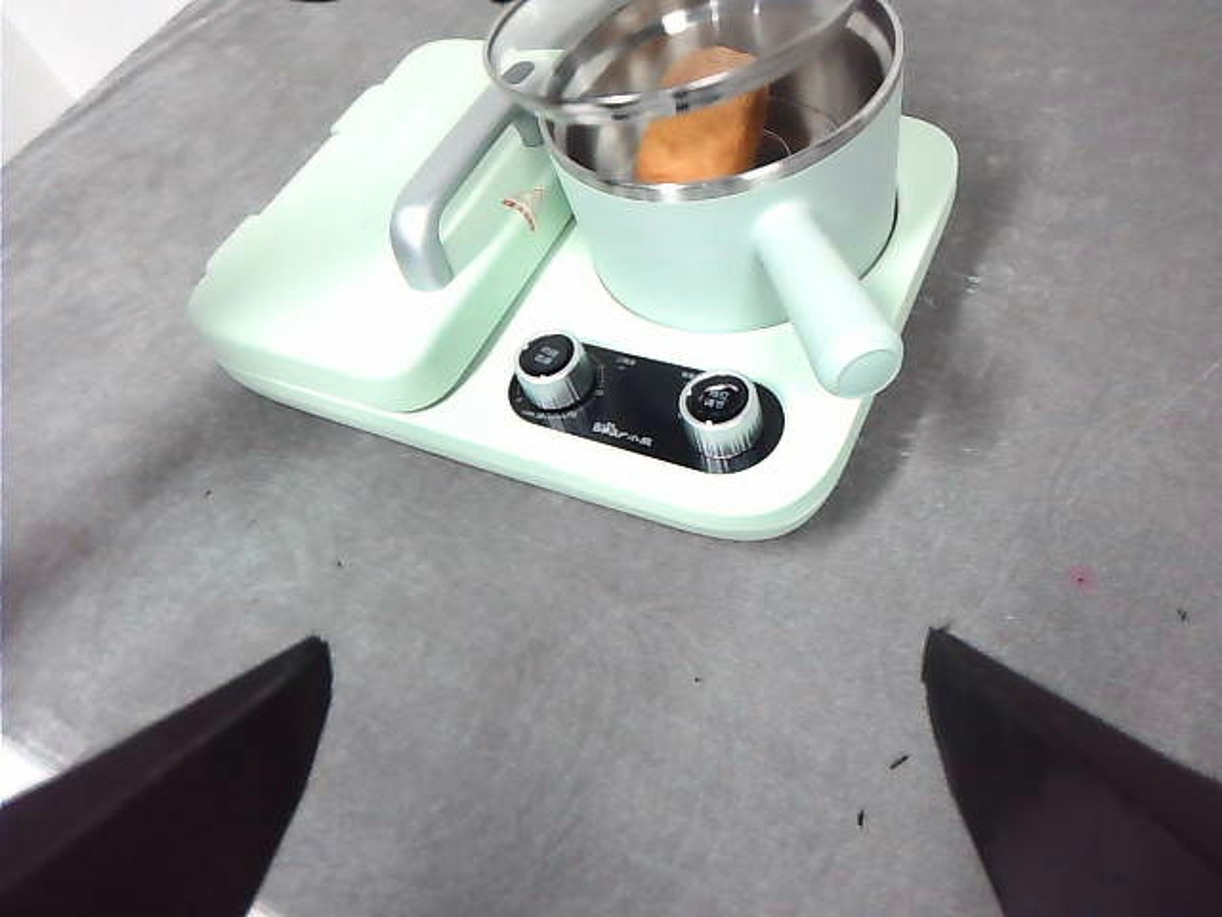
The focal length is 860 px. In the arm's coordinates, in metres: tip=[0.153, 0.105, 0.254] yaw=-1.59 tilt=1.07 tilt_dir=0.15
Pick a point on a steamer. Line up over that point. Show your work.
Steamer: pixel (736, 218)
Spot straight below the gripper: below the image
Offset right in the image ≈ 0.013 m
Offset up in the image ≈ 0.233 m
Image right, in the arm's axes = (cos(yaw), sin(yaw)) = (cos(-1.59), sin(-1.59)) = (-0.019, -1.000)
Image up, in the arm's axes = (-sin(yaw), cos(yaw)) = (1.000, -0.019)
Move = offset right × image right + offset up × image up = 0.013 × (-0.019, -1.000) + 0.233 × (1.000, -0.019) = (0.233, -0.017) m
Goal = tip + move = (0.153, 0.105) + (0.233, -0.017) = (0.386, 0.088) m
Length of the move = √(0.233² + (-0.017)²) = 0.234 m
Already lined up (within 0.02 m)? 0.234 ≥ 0.02, so no
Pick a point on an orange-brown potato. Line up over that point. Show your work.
Orange-brown potato: pixel (699, 119)
Spot straight below the gripper: below the image
Offset right in the image ≈ 0.004 m
Offset up in the image ≈ 0.283 m
Image right, in the arm's axes = (cos(yaw), sin(yaw)) = (cos(-1.59), sin(-1.59)) = (-0.019, -1.000)
Image up, in the arm's axes = (-sin(yaw), cos(yaw)) = (1.000, -0.019)
Move = offset right × image right + offset up × image up = 0.004 × (-0.019, -1.000) + 0.283 × (1.000, -0.019) = (0.283, -0.009) m
Goal = tip + move = (0.153, 0.105) + (0.283, -0.009) = (0.436, 0.096) m
Length of the move = √(0.283² + (-0.009)²) = 0.283 m
Already lined up (within 0.02 m)? 0.283 ≥ 0.02, so no
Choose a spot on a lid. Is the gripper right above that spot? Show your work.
Lid: pixel (661, 44)
Spot straight below the gripper: below the image
Offset right in the image ≈ -0.009 m
Offset up in the image ≈ 0.330 m
Image right, in the arm's axes = (cos(yaw), sin(yaw)) = (cos(-1.59), sin(-1.59)) = (-0.019, -1.000)
Image up, in the arm's axes = (-sin(yaw), cos(yaw)) = (1.000, -0.019)
Move = offset right × image right + offset up × image up = -0.009 × (-0.019, -1.000) + 0.330 × (1.000, -0.019) = (0.330, 0.003) m
Goal = tip + move = (0.153, 0.105) + (0.330, 0.003) = (0.483, 0.108) m
Length of the move = √(0.330² + 0.003²) = 0.330 m
Lined up (within 0.02 m)? 0.330 ≥ 0.02, so no
